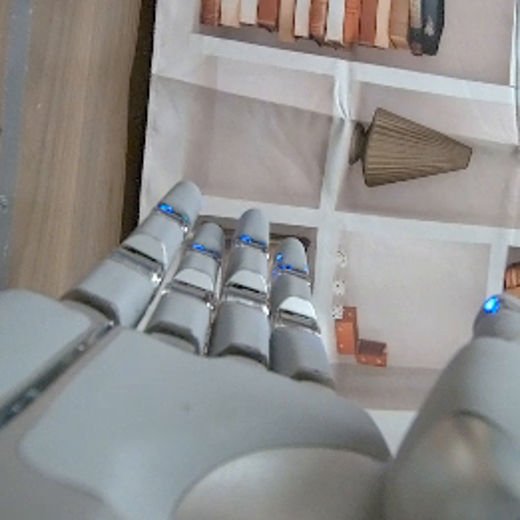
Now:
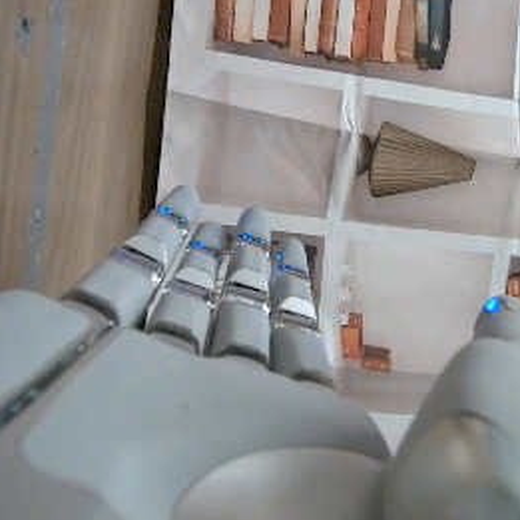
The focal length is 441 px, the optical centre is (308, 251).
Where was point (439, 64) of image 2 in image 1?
[433, 50]
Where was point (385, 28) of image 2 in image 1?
[377, 12]
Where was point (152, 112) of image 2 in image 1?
[135, 98]
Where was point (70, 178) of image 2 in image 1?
[42, 162]
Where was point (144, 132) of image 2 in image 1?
[127, 119]
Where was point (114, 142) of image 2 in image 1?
[93, 127]
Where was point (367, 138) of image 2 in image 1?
[361, 125]
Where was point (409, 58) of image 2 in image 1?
[402, 43]
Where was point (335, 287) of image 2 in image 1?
[329, 280]
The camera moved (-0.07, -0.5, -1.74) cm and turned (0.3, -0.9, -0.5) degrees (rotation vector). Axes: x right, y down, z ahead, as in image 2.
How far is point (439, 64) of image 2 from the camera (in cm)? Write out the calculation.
Same point in image 1: (433, 50)
Lens distortion: small, but non-square pixels can throw off triangulation
Depth ≈ 48.9 cm
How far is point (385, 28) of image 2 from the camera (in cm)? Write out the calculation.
Same point in image 1: (377, 12)
Lens distortion: small, but non-square pixels can throw off triangulation
Depth ≈ 48.0 cm
